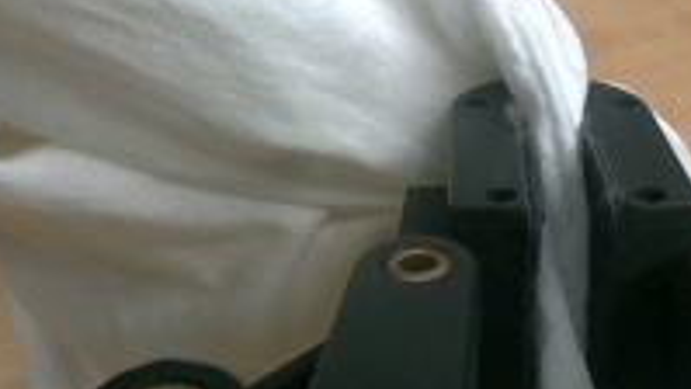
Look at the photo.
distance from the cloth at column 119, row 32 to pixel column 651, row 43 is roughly forty-three centimetres
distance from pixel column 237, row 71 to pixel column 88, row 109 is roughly two centimetres
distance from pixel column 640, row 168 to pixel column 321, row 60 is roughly five centimetres
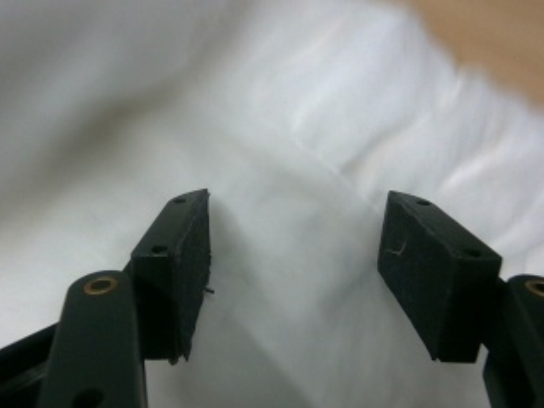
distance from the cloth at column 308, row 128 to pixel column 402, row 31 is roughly ten centimetres
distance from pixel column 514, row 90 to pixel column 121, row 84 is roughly twenty-one centimetres
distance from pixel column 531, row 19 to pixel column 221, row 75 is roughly twenty centimetres
